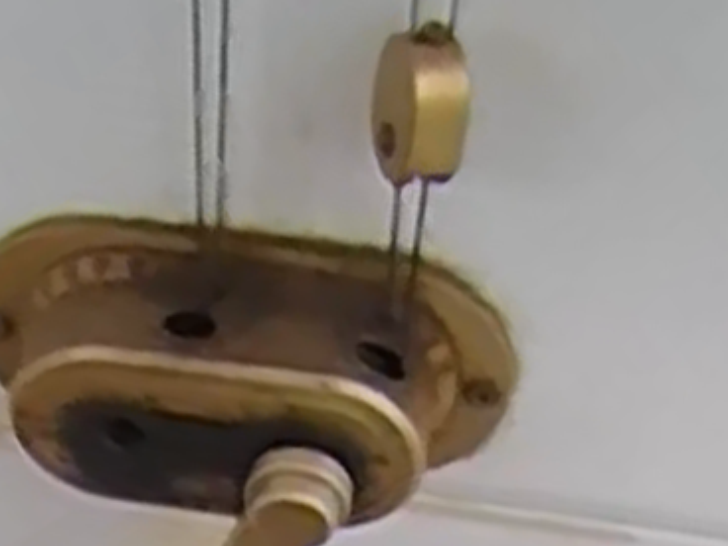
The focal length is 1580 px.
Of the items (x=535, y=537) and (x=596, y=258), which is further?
(x=535, y=537)

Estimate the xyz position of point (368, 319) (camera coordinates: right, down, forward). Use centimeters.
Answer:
(0.1, 1.1, 37.4)

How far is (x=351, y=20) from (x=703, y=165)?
0.095 m

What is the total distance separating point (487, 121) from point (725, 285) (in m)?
0.080

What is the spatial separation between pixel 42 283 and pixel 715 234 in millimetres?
167

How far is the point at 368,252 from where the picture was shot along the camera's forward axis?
1.255 feet

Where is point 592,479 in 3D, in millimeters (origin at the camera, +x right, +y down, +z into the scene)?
(62, 56, 424)

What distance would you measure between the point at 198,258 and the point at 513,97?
0.083 meters

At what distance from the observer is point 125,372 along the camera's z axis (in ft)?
1.196

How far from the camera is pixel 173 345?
370 mm

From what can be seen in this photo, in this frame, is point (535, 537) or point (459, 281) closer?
point (459, 281)

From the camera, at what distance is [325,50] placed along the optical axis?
0.357 meters

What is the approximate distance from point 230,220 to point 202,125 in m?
0.032

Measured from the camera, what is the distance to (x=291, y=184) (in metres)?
0.374

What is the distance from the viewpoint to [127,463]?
383 mm

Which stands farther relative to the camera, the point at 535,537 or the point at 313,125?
the point at 535,537

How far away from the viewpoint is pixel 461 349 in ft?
1.278

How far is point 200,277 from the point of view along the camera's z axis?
0.376 metres

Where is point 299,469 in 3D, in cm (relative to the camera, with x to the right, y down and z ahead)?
(-1.5, 4.5, 35.7)

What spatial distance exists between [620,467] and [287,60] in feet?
0.482

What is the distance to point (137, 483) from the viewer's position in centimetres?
38.7
